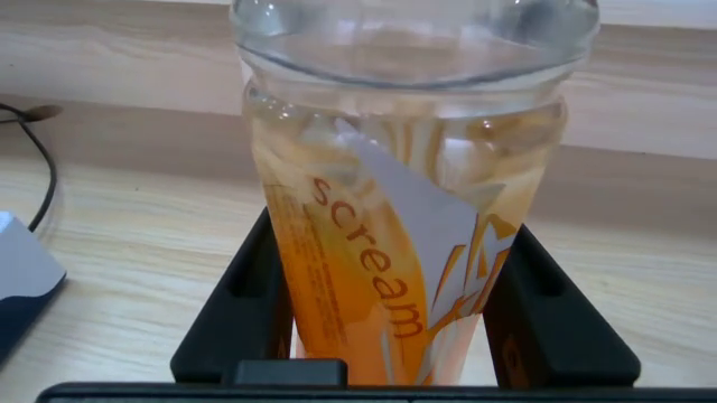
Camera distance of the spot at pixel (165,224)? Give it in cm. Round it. ~31 centimeters
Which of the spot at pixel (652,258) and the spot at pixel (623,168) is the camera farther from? the spot at pixel (623,168)
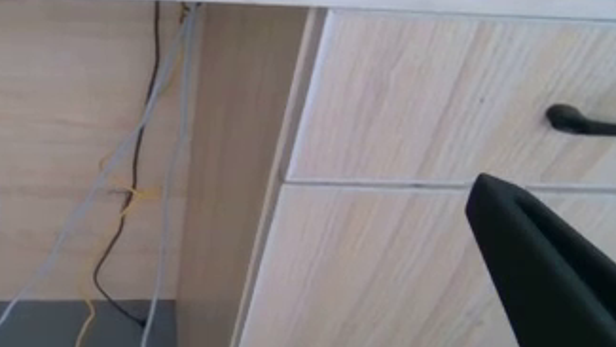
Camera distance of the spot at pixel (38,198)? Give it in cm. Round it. ~103 centimeters
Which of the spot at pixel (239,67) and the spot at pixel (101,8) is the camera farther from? the spot at pixel (101,8)
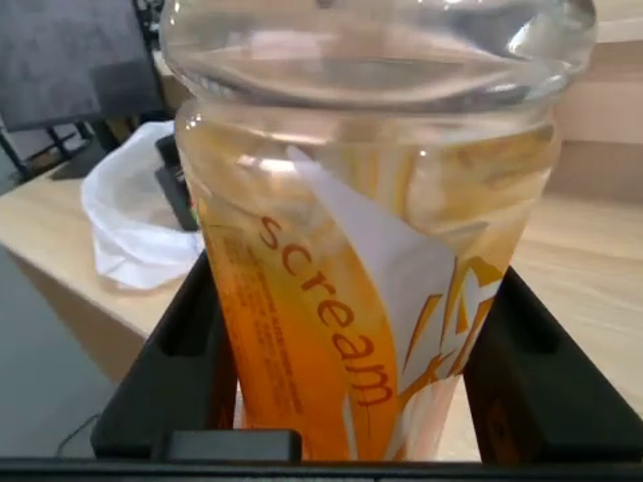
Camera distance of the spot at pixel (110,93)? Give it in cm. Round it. ~93 centimeters
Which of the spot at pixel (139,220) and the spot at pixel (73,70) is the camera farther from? the spot at pixel (73,70)
